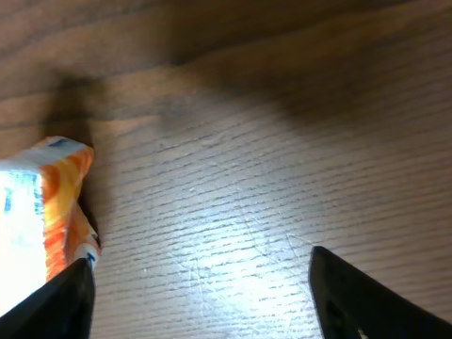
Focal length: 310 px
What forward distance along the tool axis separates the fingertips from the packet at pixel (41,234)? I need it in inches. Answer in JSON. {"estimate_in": 0.7}
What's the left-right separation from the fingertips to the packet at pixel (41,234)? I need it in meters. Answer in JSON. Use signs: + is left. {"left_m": 0.055}
